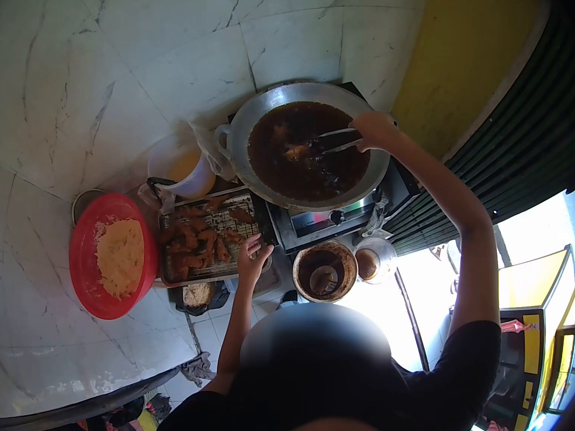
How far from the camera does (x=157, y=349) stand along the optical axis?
3.004 ft

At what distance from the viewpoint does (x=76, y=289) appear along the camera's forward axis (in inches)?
21.52

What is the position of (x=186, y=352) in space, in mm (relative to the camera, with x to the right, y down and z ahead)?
(-596, 848, 1134)

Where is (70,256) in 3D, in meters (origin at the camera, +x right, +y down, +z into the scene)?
(-0.831, 0.164, 0.584)

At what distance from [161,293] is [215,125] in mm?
1056

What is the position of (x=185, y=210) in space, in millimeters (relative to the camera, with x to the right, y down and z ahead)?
(-347, -18, 734)

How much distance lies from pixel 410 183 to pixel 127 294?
1003 millimetres

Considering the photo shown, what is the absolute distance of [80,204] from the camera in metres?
0.672

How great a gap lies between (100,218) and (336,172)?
879mm

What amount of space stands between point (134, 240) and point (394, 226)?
4.026ft

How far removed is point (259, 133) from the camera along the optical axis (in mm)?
639

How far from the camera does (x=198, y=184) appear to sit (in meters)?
0.715

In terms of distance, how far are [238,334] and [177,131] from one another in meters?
0.639

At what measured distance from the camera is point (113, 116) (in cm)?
47.9

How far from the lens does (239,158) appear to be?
1.904ft

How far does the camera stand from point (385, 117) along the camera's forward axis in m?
0.371

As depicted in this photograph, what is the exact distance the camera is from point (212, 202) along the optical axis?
754 millimetres

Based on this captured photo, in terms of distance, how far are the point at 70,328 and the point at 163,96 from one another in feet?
2.774
